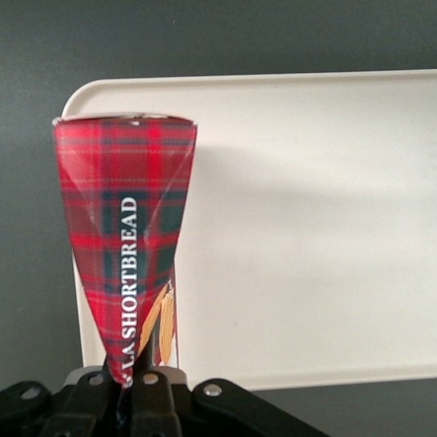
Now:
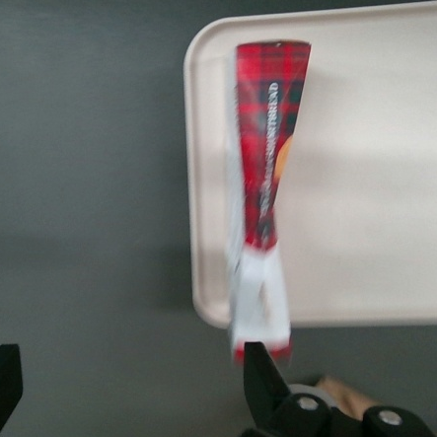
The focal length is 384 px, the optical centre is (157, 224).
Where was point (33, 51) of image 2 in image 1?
out of view
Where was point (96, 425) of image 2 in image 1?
out of view
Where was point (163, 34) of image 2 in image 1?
[38, 95]
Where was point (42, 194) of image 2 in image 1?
out of view
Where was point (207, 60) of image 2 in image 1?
hidden
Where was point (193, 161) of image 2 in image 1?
hidden
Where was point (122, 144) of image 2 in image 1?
[0, 207]
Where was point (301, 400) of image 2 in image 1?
on the gripper
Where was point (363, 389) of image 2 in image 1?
out of view
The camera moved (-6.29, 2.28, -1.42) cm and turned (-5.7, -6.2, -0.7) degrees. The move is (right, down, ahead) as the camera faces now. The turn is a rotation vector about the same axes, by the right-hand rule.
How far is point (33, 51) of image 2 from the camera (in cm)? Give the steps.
Match in image 1: out of view, so can't triangulate
Estimated depth ≈ 31.4 cm
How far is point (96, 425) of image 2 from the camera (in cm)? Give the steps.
Match in image 1: out of view, so can't triangulate
Estimated depth ≈ 43.7 cm
